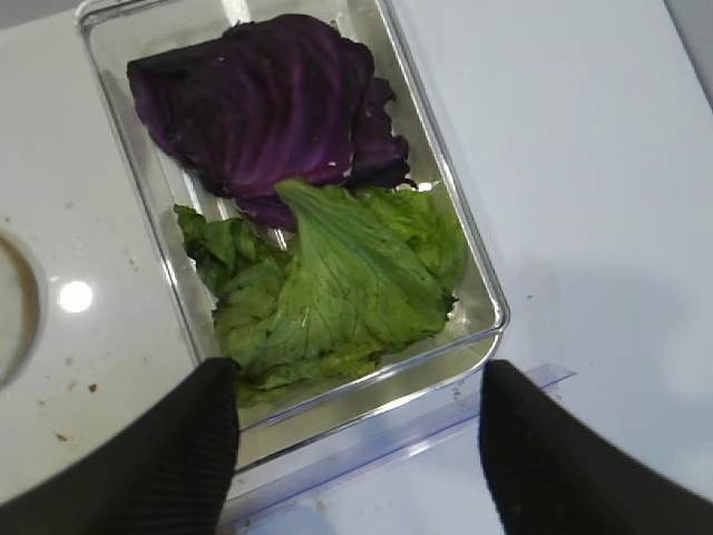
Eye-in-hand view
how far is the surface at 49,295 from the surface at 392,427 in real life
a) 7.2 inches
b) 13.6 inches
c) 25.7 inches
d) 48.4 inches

a

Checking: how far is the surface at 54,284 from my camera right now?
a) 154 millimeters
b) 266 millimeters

b

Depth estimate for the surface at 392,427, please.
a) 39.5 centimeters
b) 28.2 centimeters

b

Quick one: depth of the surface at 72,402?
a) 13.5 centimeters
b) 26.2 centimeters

b

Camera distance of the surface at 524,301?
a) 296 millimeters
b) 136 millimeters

a

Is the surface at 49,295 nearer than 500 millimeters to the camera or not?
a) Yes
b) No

a

